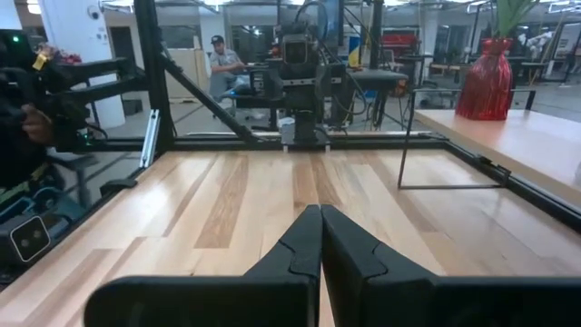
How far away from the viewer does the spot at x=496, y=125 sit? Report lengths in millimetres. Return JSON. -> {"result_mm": 396}
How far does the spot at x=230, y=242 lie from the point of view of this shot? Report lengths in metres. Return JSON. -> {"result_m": 0.397}
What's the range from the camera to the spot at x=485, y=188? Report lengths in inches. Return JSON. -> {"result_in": 21.7}
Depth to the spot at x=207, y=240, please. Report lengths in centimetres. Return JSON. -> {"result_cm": 40.2}
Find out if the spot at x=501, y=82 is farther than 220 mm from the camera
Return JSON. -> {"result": true}
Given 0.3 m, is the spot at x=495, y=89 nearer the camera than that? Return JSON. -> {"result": false}
